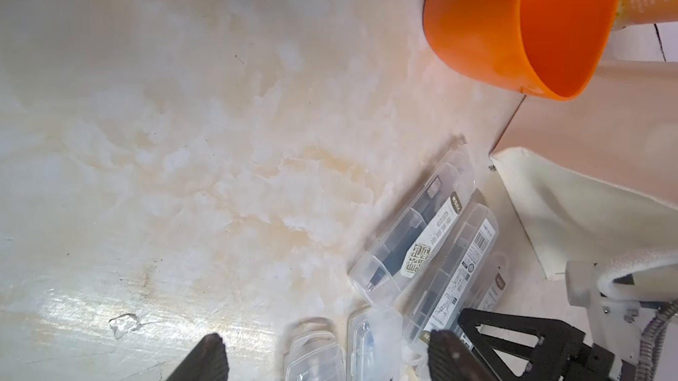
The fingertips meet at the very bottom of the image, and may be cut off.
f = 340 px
1. move needed by the fingertips to reach the orange cup, gripper frame
Answer in centimetres.
Right 10 cm / up 6 cm / forward 12 cm
2. Is the canvas bag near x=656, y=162 leftward or rightward of the gripper?
Right
3. Compute the distance along the gripper's forward axis from the finger tips to the canvas bag. Answer in centimetres.
About 14 cm
